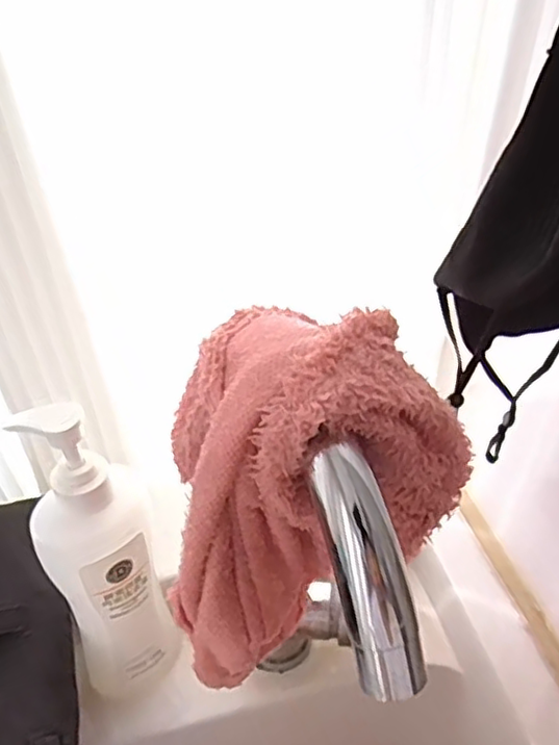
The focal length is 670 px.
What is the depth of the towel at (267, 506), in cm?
26.1
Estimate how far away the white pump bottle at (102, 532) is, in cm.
39.4
